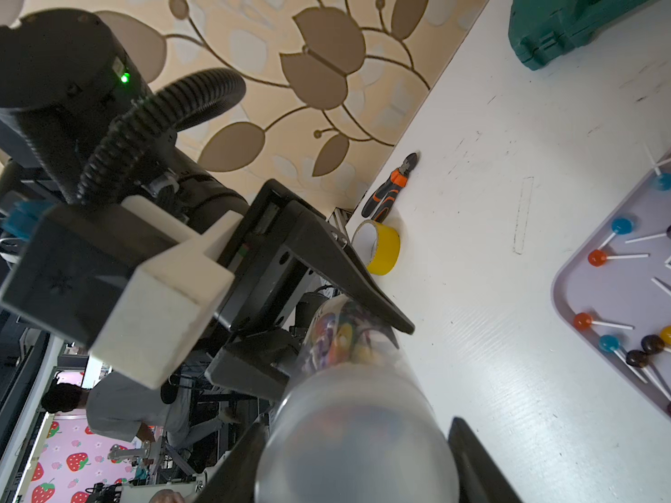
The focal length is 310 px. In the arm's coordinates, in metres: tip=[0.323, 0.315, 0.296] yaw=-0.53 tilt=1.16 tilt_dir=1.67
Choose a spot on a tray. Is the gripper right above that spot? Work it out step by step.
Tray: pixel (611, 290)
Spot straight below the gripper: (631, 414)
Error right in the picture ≈ 0.012 m, after correcting for the viewing angle (in raw pixels, the point is left of the landing spot)
Error up in the picture ≈ 0.095 m
Picture right, in the arm's axes = (cos(yaw), sin(yaw)) = (cos(-0.53), sin(-0.53)) = (0.863, -0.506)
Picture up, in the arm's axes = (-sin(yaw), cos(yaw)) = (0.506, 0.863)
Move = error right × picture right + error up × picture up = 0.012 × (0.863, -0.506) + 0.095 × (0.506, 0.863) = (0.058, 0.076) m
Target = tip + move = (0.323, 0.315) + (0.058, 0.076) = (0.381, 0.391) m
Length of the move = √(0.058² + 0.076²) = 0.096 m
Lined up (within 0.02 m)? 0.096 ≥ 0.02, so no
